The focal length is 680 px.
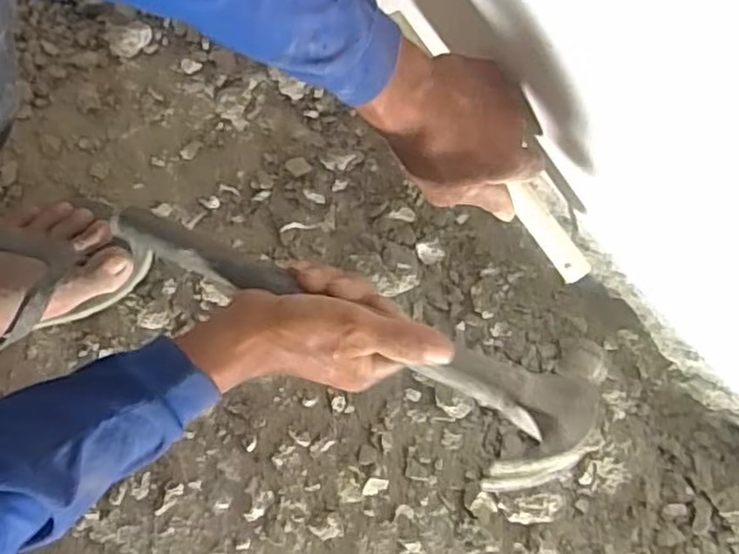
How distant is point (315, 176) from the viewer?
61.4 cm

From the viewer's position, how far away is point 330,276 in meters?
0.44

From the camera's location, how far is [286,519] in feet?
1.80

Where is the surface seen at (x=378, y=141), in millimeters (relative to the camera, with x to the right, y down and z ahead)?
(8, -124, 617)

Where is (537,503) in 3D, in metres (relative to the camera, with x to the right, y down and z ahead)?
(0.133, 0.179, 0.535)

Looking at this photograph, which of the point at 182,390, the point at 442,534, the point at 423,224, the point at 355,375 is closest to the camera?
the point at 182,390

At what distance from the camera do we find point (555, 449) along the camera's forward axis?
37.7 cm

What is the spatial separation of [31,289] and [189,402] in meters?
0.23

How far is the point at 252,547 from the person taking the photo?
1.796 feet

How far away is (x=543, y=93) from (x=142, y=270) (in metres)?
0.35

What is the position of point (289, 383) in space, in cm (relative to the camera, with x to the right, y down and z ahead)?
(-6.8, 9.1, 57.4)

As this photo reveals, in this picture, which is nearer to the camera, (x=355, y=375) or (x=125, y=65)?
(x=355, y=375)

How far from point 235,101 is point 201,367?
32.5cm

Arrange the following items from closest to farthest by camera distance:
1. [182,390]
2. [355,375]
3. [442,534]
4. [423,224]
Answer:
[182,390], [355,375], [442,534], [423,224]

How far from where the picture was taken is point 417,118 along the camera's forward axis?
1.387ft

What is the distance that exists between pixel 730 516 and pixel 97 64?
685 millimetres

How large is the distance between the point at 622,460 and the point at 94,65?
0.60m

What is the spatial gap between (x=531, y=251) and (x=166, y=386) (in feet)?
1.15

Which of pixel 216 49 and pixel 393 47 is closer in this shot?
pixel 393 47

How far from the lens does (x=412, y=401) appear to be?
0.57 meters

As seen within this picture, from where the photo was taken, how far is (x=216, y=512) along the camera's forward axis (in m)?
0.55

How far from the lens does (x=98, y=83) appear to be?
644 mm
